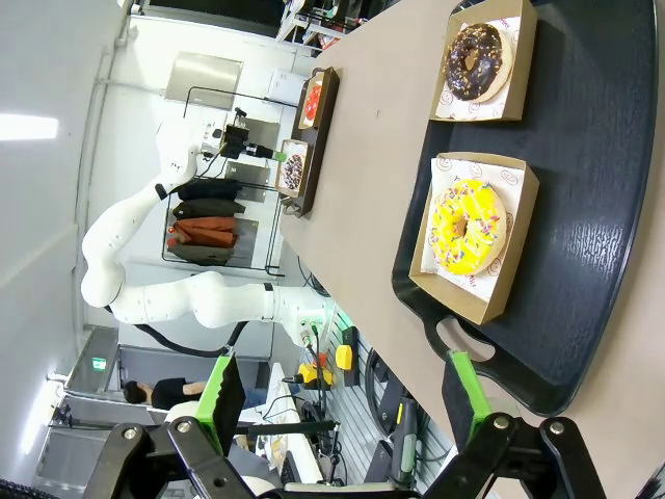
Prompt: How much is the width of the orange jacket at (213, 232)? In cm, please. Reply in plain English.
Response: I'd put it at 30.6 cm.

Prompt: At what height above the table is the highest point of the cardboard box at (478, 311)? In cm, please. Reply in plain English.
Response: It reaches 3.5 cm.

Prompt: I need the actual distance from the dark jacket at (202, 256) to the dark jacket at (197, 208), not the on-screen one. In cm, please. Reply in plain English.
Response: Around 56.2 cm, point to point.

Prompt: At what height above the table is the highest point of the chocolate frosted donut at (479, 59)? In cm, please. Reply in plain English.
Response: Its top is 4.2 cm up.

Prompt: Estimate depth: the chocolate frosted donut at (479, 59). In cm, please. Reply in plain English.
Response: It's 33.0 cm away.

